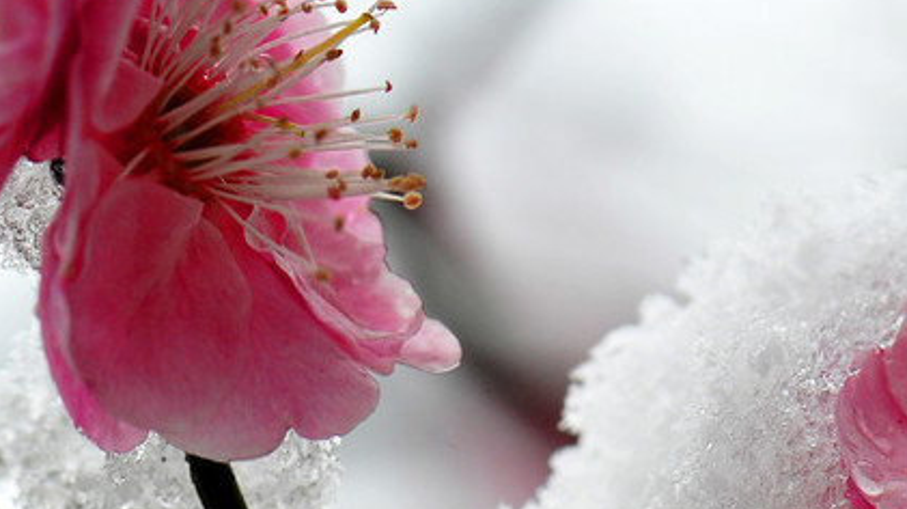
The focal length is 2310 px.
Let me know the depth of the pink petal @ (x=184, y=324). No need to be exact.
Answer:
0.10 m
